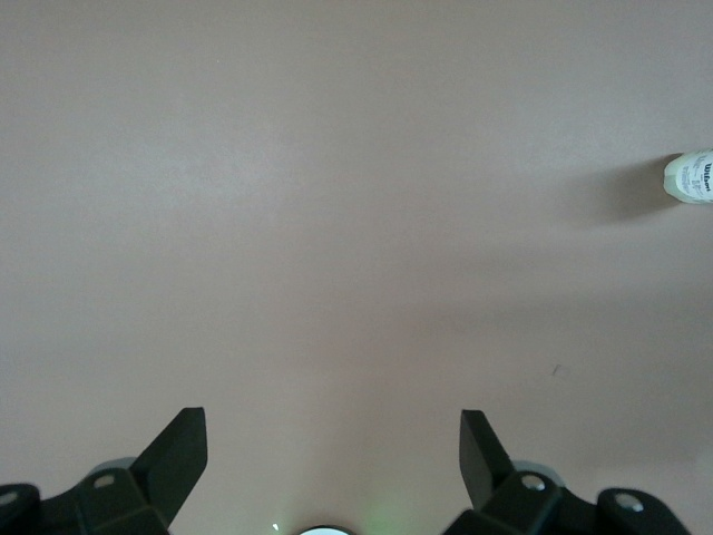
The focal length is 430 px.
Prompt: How far into the scene is the spot at (115,308), counting from the camera?
Response: The camera is 0.647 m from the spot at (115,308).

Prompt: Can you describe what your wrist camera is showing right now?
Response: I see a mostly bare, pale greyish surface with my two black gripper fingers at the bottom. At the right edge, a pale rounded object with a white printed label is partly cut off, casting a shadow to its left. There's also part of a bright, dark-rimmed shape at the bottom edge between my fingers.

Prompt: Find the real distance, not the image one, between the can located at (691,176) and the spot at (127,120).
Response: It comes to 0.756 m.

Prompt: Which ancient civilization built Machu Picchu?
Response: The Inca

Prompt: Which one is closer to the lens, the spot at (245,344) or the can located at (691,176), in this image?
Response: The closer one is the can located at (691,176).

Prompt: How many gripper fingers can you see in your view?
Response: Two

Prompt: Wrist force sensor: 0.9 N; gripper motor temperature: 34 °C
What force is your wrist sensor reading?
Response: 0.9 N

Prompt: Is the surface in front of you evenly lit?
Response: No, the light is soft but uneven, with brighter patches and some shaded areas.

Prompt: camera to the spot at (98,231) distance pls
Response: Depth: 0.629 m.

